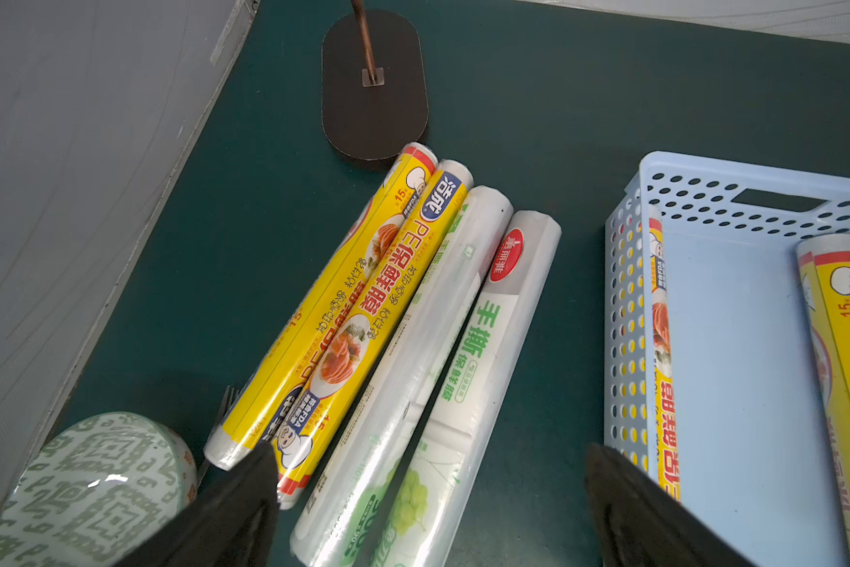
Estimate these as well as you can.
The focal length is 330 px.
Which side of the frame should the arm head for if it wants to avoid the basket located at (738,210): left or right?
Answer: left
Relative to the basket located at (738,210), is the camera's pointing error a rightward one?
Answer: no
